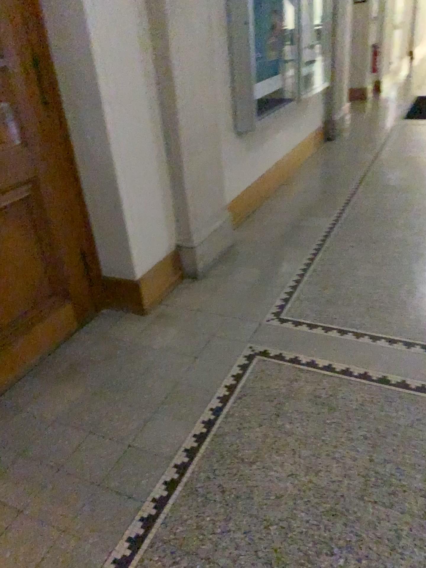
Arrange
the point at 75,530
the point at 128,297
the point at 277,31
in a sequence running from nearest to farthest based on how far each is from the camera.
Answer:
the point at 75,530, the point at 128,297, the point at 277,31

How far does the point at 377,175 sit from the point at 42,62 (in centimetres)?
353

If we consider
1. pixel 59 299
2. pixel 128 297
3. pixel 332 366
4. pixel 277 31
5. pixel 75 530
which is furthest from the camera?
pixel 277 31

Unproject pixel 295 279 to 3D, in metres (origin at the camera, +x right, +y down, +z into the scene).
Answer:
(0.54, 0.01, 3.03)

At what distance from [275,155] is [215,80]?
1.54 m

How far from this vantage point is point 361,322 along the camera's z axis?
2543 mm

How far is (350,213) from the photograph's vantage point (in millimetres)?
3938

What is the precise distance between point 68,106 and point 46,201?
488 millimetres

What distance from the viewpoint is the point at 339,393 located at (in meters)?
2.10

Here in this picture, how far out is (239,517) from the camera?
161 cm

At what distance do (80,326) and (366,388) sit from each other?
1.62m

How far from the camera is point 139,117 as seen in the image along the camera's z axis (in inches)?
104

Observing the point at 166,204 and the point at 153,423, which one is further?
the point at 166,204

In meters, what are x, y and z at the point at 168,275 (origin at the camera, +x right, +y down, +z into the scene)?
(-0.28, -0.02, 3.06)

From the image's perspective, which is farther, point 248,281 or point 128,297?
point 248,281

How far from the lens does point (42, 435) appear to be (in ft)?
6.64

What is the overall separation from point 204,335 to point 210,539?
1.16 m

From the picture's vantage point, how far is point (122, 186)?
253cm

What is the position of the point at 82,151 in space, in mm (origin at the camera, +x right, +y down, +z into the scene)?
(-679, -663, 2455)

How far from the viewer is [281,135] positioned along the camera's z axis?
4988 mm

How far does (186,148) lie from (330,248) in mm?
1263

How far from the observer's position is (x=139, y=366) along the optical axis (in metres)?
2.39

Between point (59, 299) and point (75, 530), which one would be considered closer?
point (75, 530)
